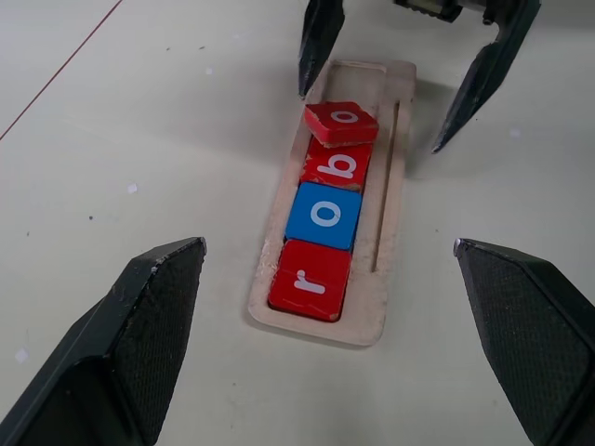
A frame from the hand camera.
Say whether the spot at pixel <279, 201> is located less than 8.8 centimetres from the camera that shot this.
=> no
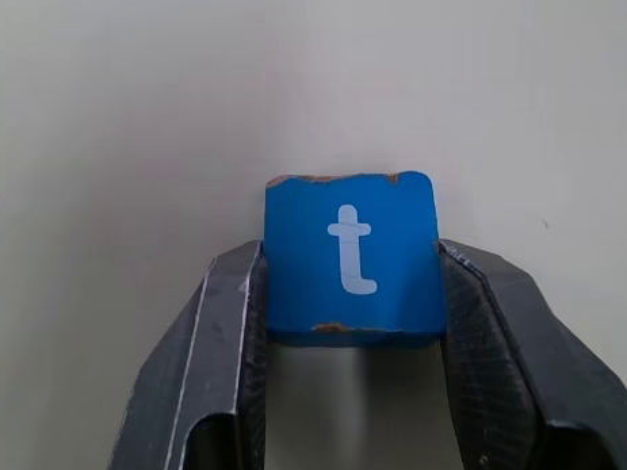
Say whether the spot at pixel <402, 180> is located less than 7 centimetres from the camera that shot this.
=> no
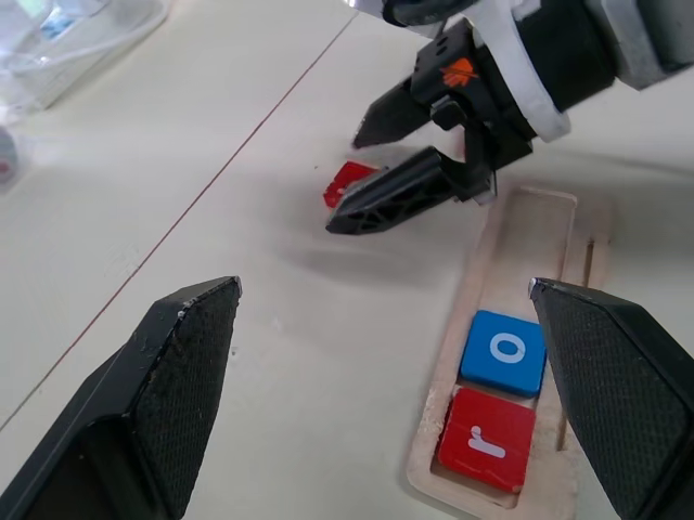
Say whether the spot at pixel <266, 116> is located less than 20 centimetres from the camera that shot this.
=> no
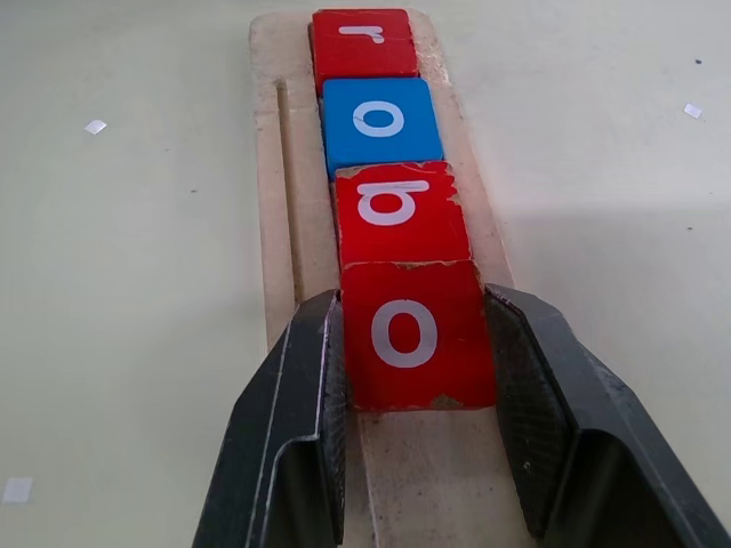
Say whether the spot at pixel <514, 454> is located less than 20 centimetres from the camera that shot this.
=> yes
